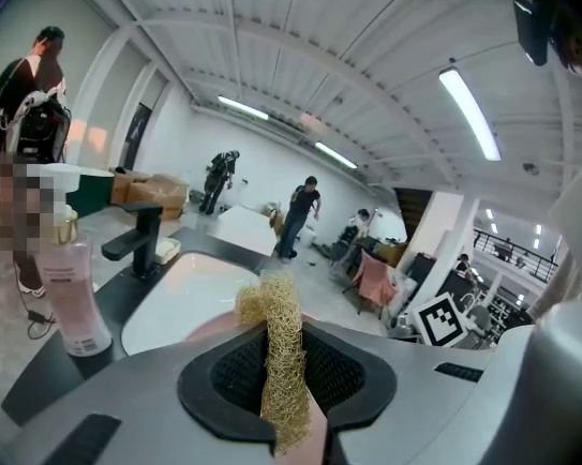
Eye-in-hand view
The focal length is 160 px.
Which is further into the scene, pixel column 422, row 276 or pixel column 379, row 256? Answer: Pixel column 379, row 256 is deeper.
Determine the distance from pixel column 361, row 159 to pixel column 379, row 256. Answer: It's about 2.41 metres.
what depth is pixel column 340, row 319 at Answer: That's 2.16 metres.
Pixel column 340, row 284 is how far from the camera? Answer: The camera is 3.39 metres from pixel column 340, row 284.
